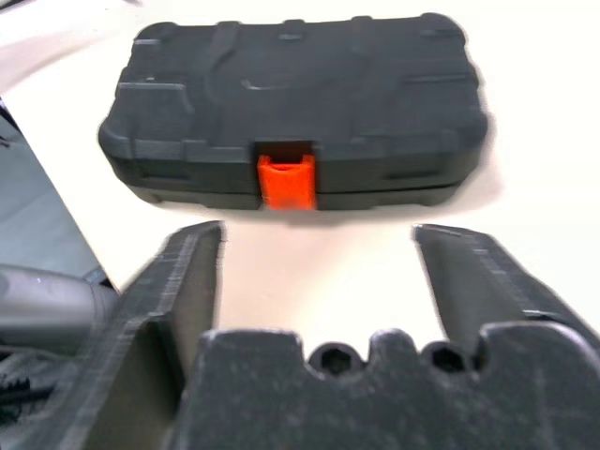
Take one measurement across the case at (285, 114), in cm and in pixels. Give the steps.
True size: about 22.4 cm
Edges: (102, 121), (482, 108)
Size in the image = sqrt((482 - 102)^2 + (121 - 108)^2) = 380 px
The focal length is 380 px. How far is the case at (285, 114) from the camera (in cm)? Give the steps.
Distance = focal length * true size / size in the image = 380 * 22.4 / 380 = 22.4 cm
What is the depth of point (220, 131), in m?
0.212
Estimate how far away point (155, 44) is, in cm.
25.8
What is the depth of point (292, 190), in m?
0.211
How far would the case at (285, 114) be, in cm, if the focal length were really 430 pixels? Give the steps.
Distance = focal length * true size / size in the image = 430 * 22.4 / 380 = 25.3 cm
